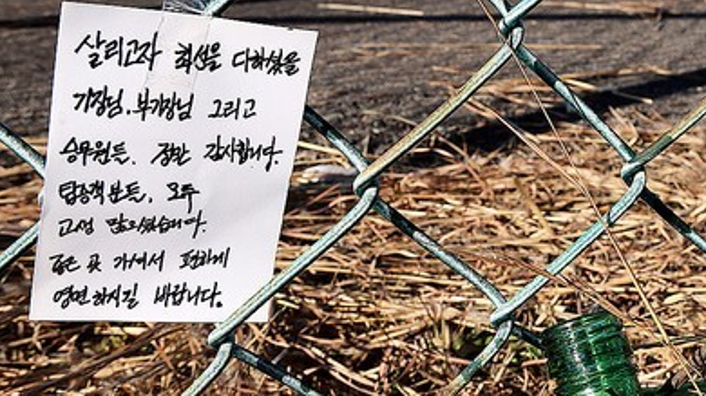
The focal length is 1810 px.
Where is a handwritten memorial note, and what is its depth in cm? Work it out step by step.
Position in the image: (165, 163)
Opposite edges: (114, 319), (212, 18)
Size in pixels = sqrt((212 - 114)^2 + (319 - 18)^2) = 317 px
Actual size ≈ 11.3 cm
Depth = focal length * actual size / size in pixels = 1810 * 11.3 / 317 = 64.5 cm
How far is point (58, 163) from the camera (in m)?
0.642
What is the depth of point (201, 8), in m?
0.643
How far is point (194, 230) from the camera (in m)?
0.653
